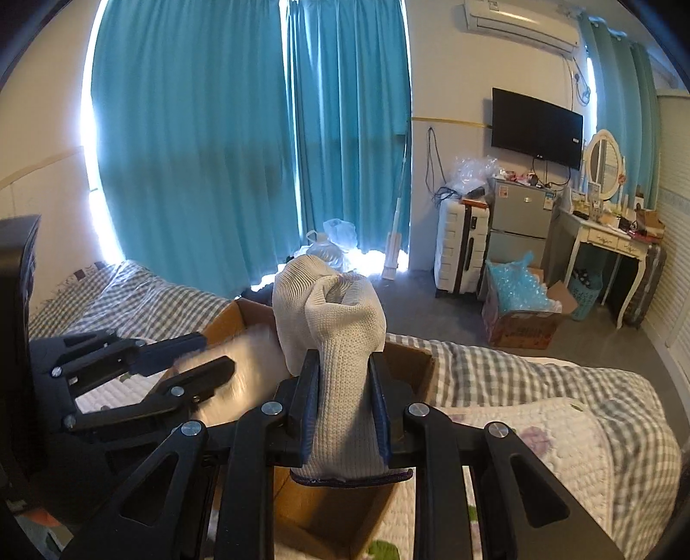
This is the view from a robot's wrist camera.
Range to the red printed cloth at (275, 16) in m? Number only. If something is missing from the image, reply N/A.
N/A
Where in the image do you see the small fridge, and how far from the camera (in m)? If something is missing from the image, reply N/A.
(518, 228), 1.30 m
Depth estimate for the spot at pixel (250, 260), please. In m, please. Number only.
1.66
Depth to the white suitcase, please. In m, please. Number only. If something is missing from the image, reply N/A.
1.46
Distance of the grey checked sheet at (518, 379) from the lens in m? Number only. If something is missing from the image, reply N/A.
0.30
